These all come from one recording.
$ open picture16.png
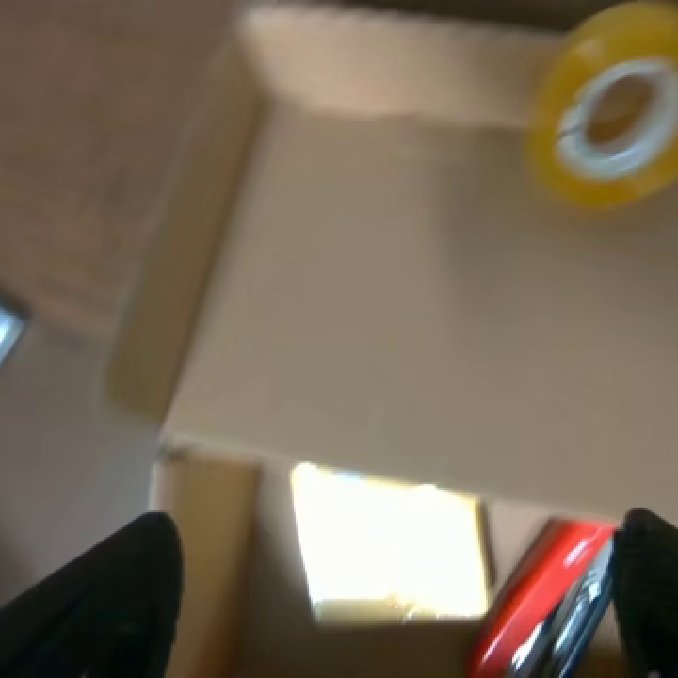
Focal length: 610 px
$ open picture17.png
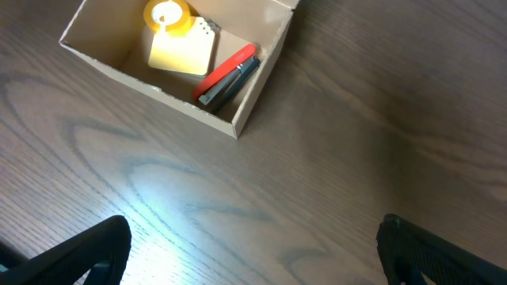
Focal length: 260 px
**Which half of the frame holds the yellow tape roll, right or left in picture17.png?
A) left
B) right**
A) left

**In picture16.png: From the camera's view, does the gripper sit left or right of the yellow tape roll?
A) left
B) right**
A) left

